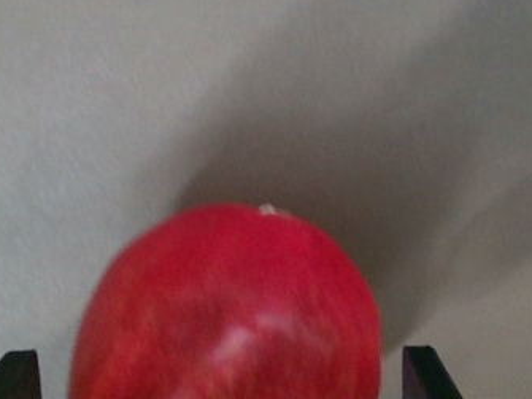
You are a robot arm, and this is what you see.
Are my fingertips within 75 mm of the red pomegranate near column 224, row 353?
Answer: yes
